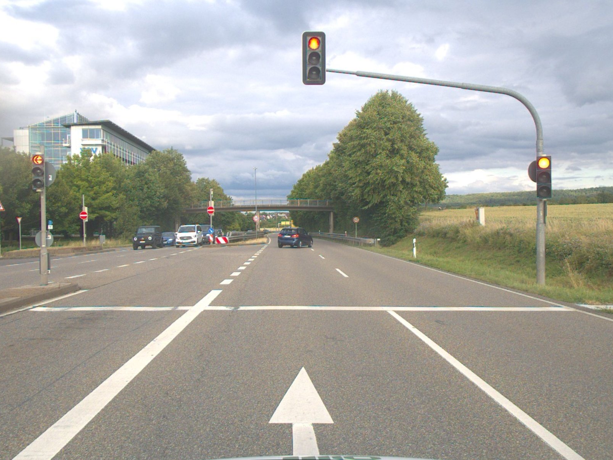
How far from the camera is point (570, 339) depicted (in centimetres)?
867

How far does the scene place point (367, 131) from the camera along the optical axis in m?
54.1

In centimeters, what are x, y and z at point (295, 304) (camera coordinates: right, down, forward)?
(-22, 141, 1222)

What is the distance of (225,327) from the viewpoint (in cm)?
946

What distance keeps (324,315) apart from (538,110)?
33.7 ft

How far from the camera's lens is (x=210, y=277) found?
63.3 feet

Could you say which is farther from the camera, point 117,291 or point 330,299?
point 117,291

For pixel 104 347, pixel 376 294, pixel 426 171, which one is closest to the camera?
pixel 104 347

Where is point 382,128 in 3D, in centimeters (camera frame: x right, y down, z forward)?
(676, -858, 5527)

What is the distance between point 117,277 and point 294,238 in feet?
93.0

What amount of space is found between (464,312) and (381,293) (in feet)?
11.4

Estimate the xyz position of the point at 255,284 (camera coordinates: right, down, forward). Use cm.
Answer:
(-138, 140, 1667)

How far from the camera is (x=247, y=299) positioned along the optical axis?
13235 mm

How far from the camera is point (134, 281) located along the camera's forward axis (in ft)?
58.9

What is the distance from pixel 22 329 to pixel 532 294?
10854 millimetres

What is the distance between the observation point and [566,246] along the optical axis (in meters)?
22.7

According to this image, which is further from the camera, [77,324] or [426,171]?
[426,171]

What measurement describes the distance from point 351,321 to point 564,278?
32.8ft

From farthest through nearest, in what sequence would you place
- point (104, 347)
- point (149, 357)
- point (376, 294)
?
point (376, 294) > point (104, 347) > point (149, 357)

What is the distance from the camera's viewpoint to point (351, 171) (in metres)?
54.5

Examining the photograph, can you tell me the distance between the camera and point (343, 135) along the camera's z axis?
61.8 m

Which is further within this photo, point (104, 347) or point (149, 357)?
point (104, 347)

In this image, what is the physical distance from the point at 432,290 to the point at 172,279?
785 centimetres
